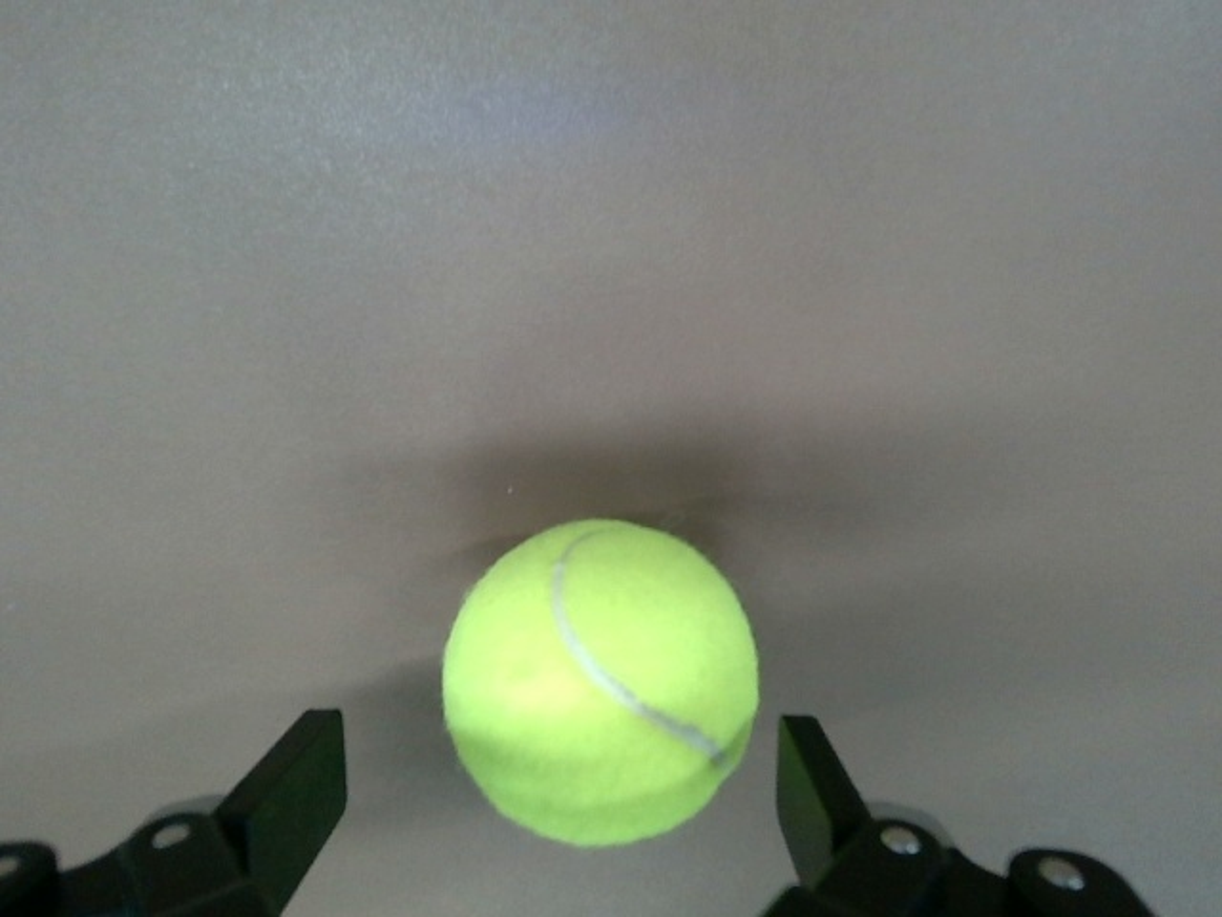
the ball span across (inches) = 2.1
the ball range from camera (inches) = 4.6
